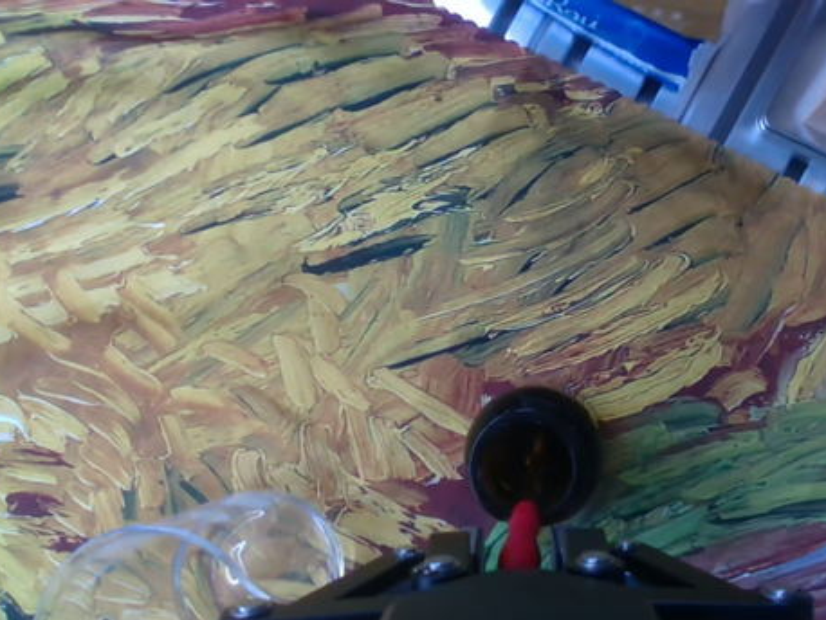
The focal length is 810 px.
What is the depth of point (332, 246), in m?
0.40
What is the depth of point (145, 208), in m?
0.41
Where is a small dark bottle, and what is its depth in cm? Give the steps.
Position in the image: (532, 440)
Opposite edges: (466, 455), (601, 455)
Size in the image = 601 - 466 = 135 px
True size ≈ 5.0 cm
Distance from the camera = focal length · true size / size in the image = 810 · 5.0 / 135 = 30.0 cm
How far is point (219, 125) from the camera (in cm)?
40.5
